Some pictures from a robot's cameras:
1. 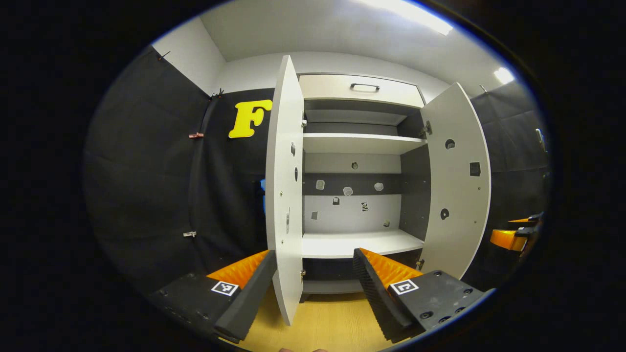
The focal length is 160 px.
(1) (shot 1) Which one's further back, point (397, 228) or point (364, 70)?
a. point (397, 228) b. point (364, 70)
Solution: b
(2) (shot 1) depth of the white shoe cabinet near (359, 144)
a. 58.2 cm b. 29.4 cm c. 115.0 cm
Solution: a
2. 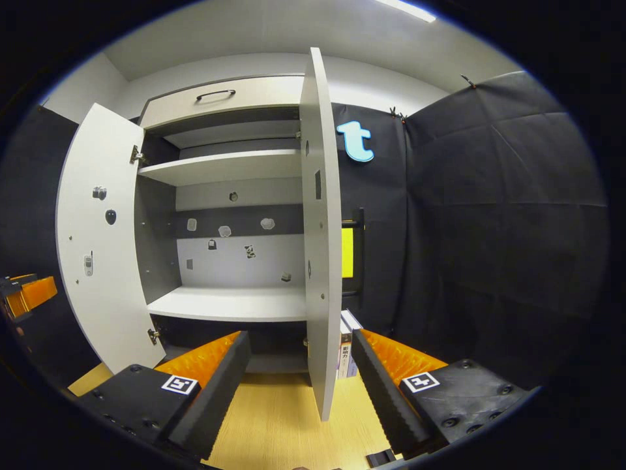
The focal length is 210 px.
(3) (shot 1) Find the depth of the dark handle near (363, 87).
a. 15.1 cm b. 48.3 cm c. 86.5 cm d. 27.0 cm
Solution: b
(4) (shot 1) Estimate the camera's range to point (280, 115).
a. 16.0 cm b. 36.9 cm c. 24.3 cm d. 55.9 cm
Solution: c
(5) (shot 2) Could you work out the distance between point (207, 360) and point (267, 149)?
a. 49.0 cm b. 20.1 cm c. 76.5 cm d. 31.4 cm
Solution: c
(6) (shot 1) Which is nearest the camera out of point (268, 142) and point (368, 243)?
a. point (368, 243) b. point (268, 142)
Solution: b
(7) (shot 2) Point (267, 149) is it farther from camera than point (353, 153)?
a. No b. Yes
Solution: a
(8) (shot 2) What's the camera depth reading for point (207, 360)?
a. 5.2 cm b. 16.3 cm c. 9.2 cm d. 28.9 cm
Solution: c
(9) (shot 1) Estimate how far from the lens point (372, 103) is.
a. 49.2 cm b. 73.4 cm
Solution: a
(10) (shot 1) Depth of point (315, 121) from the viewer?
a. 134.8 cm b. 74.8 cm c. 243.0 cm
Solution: b
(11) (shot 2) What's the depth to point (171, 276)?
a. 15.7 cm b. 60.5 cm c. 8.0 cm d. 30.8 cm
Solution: b
